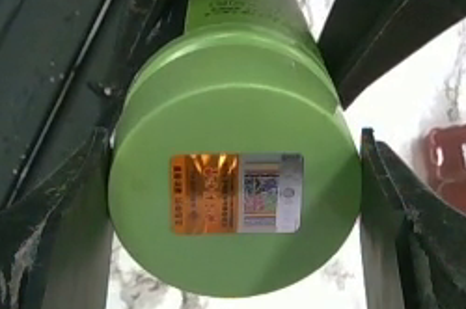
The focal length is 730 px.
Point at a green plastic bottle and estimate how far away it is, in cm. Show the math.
Position in the image: (233, 190)
Edge pixels: (110, 170), (334, 89)
Apparent size = sqrt((334 - 110)**2 + (170 - 89)**2) = 238 px
Physical size ~ 4.6 cm
Distance = focal length * physical size / apparent size = 730 * 4.6 / 238 = 14.1 cm
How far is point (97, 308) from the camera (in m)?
0.123
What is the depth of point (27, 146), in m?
0.395
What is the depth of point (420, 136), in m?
0.414
